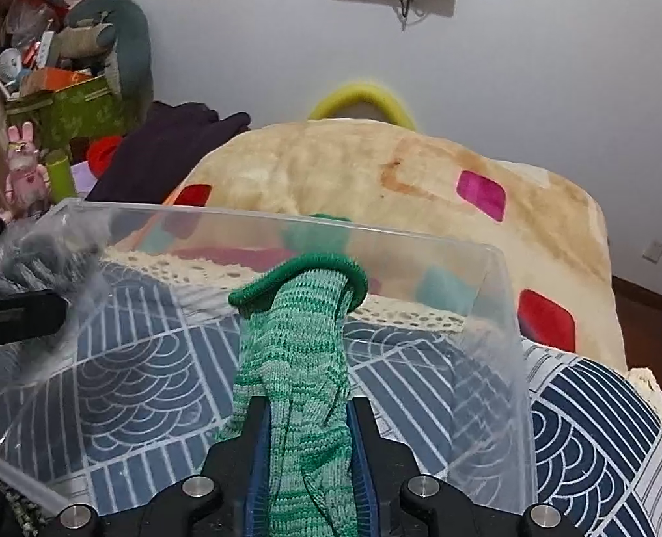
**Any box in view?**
Yes

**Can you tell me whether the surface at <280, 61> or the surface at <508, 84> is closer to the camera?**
The surface at <508, 84>

